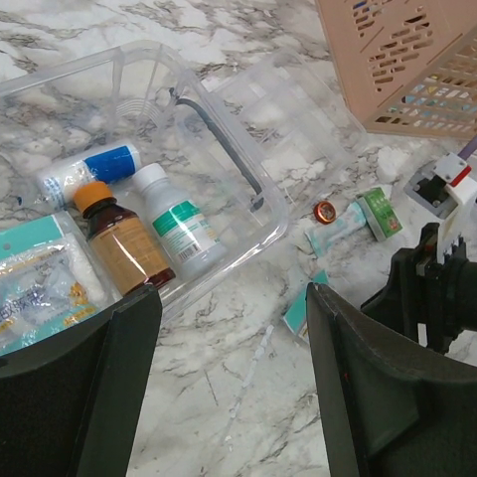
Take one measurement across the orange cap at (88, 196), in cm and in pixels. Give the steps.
Real size: about 2.7 cm
Edge pixels: (76, 203), (107, 186)
Size in the image = sqrt((107 - 76)^2 + (203 - 186)^2) = 35 px
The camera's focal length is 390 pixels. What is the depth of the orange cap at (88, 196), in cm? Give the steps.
Distance = focal length * real size / size in the image = 390 * 2.7 / 35 = 30.1 cm
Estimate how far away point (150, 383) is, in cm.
31.5
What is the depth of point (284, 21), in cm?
51.4
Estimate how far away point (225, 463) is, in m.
0.320
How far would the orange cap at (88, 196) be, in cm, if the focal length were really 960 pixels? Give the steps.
Distance = focal length * real size / size in the image = 960 * 2.7 / 35 = 74.1 cm
